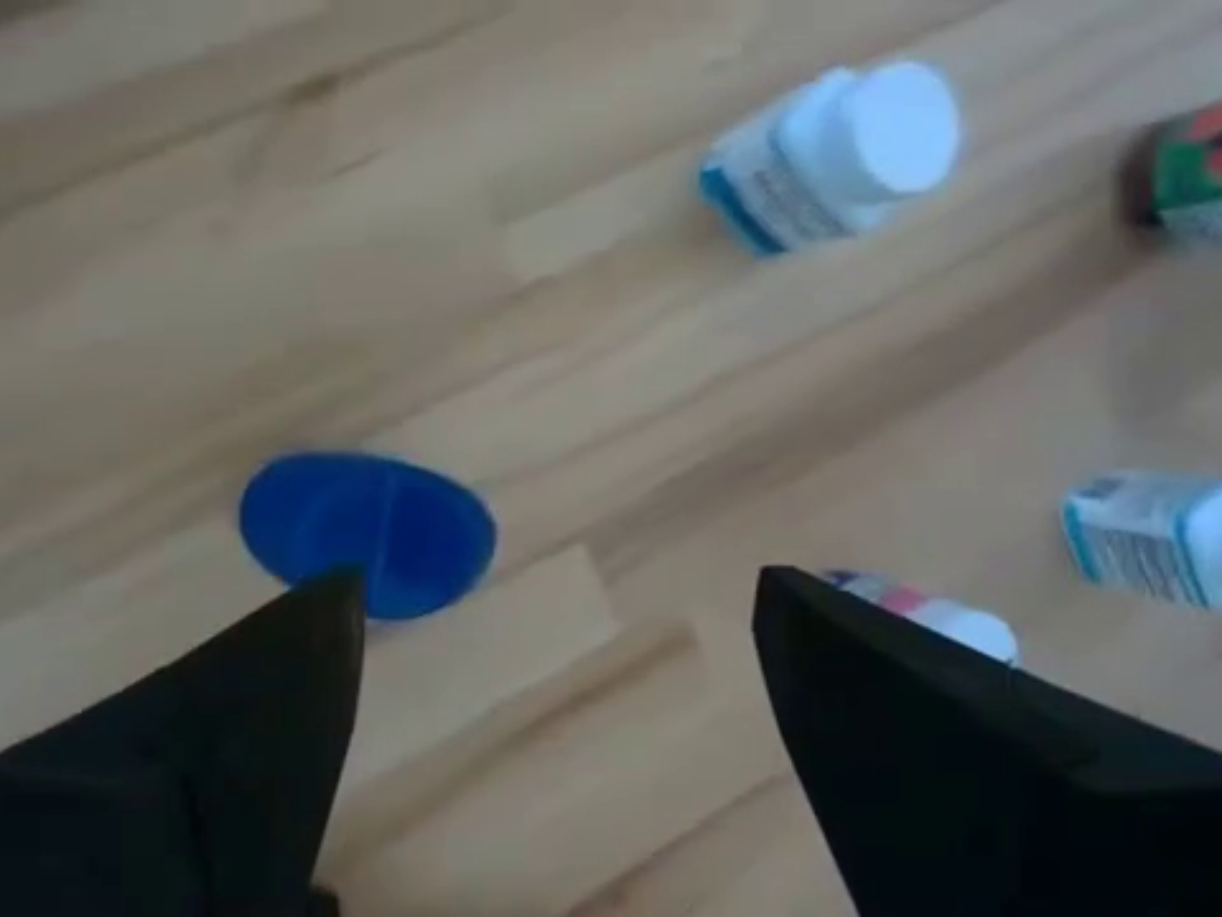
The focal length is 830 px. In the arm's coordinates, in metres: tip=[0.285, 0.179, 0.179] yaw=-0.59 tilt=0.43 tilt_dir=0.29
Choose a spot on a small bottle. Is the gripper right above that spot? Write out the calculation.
Small bottle: at (1215, 164)
Spot straight below the gripper: (423, 534)
Offset right in the picture ≈ 0.346 m
Offset up in the picture ≈ 0.140 m
Picture right, in the arm's axes = (cos(yaw), sin(yaw)) = (cos(-0.59), sin(-0.59)) = (0.831, -0.556)
Picture up, in the arm's axes = (-sin(yaw), cos(yaw)) = (0.556, 0.831)
Move = offset right · picture right + offset up · picture up = 0.346 · (0.831, -0.556) + 0.140 · (0.556, 0.831) = (0.365, -0.076) m
Goal = tip + move = (0.285, 0.179) + (0.365, -0.076) = (0.650, 0.103) m
Distance to move = √(0.365² + (-0.076)²) = 0.373 m
Lined up (within 0.02 m)? 0.373 ≥ 0.02, so no
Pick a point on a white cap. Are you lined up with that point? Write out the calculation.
White cap: at (892, 123)
Spot straight below the gripper: (423, 534)
Offset right in the picture ≈ 0.145 m
Offset up in the picture ≈ 0.118 m
Picture right, in the arm's axes = (cos(yaw), sin(yaw)) = (cos(-0.59), sin(-0.59)) = (0.831, -0.556)
Picture up, in the arm's axes = (-sin(yaw), cos(yaw)) = (0.556, 0.831)
Move = offset right · picture right + offset up · picture up = 0.145 · (0.831, -0.556) + 0.118 · (0.556, 0.831) = (0.186, 0.017) m
Goal = tip + move = (0.285, 0.179) + (0.186, 0.017) = (0.471, 0.196) m
Distance to move = √(0.186² + 0.017²) = 0.187 m
Lined up (within 0.02 m)? 0.187 ≥ 0.02, so no
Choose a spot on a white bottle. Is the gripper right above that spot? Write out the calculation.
White bottle: at (1177, 536)
Spot straight below the gripper: (423, 534)
Offset right in the picture ≈ 0.321 m
Offset up in the picture ≈ -0.015 m
Picture right, in the arm's axes = (cos(yaw), sin(yaw)) = (cos(-0.59), sin(-0.59)) = (0.831, -0.556)
Picture up, in the arm's axes = (-sin(yaw), cos(yaw)) = (0.556, 0.831)
Move = offset right · picture right + offset up · picture up = 0.321 · (0.831, -0.556) + (-0.015) · (0.556, 0.831) = (0.258, -0.191) m
Goal = tip + move = (0.285, 0.179) + (0.258, -0.191) = (0.543, -0.012) m
Distance to move = √(0.258² + (-0.191)²) = 0.321 m
Lined up (within 0.02 m)? 0.321 ≥ 0.02, so no
